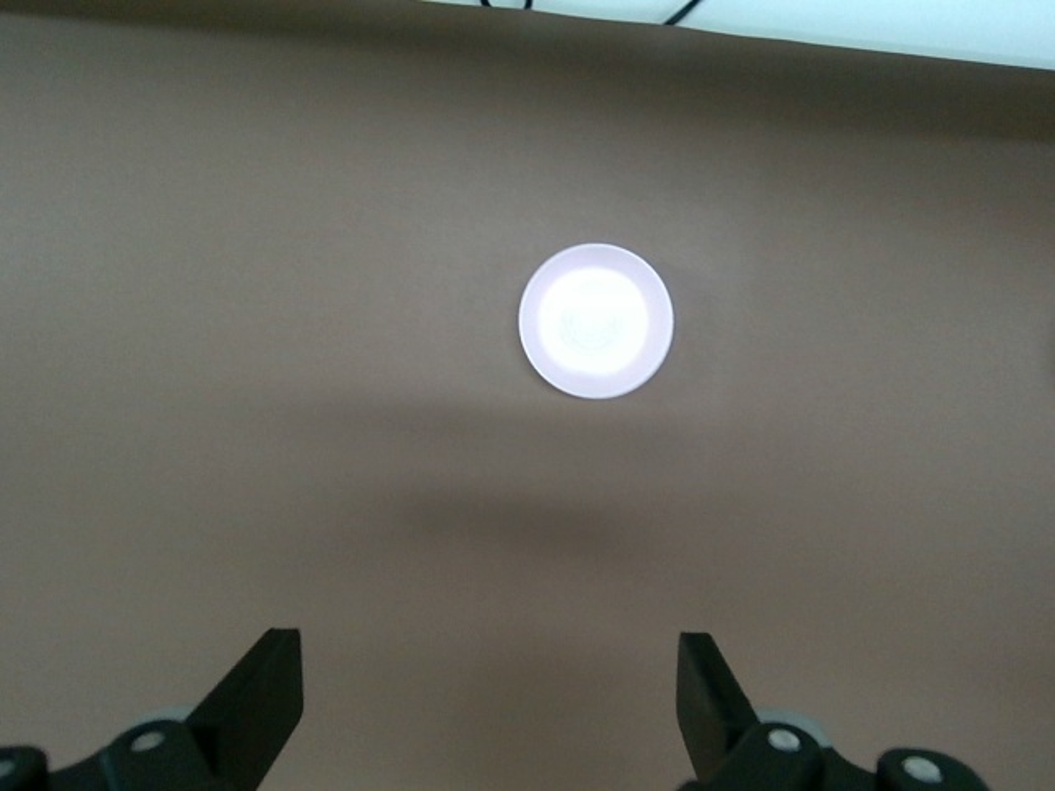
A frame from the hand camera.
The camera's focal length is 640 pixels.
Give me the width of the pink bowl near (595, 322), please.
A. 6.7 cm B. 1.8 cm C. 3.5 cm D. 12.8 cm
D. 12.8 cm
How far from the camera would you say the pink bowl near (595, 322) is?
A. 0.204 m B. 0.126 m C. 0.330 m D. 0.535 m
D. 0.535 m
